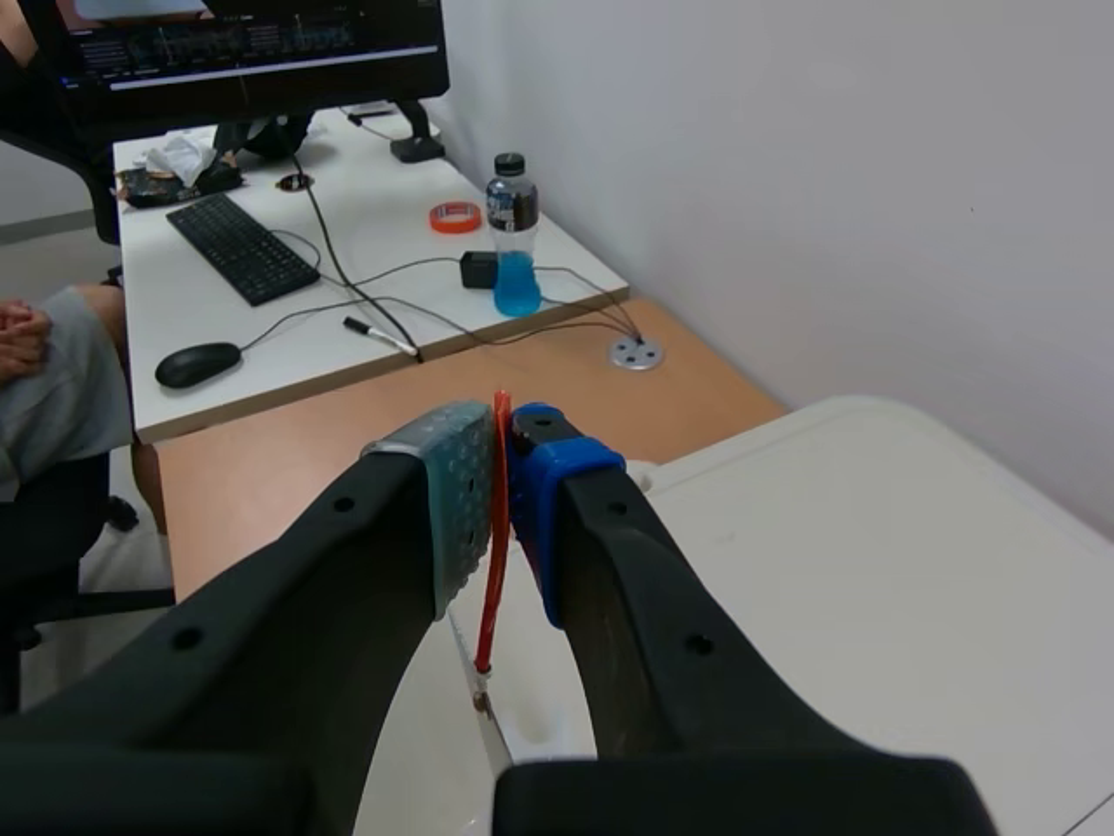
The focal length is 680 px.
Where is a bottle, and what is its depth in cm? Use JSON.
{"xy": [512, 195], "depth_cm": 86.6}
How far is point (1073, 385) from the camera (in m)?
0.527
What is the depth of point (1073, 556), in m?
0.408
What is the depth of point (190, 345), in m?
0.923
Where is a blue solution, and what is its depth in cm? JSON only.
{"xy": [516, 286], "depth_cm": 97.0}
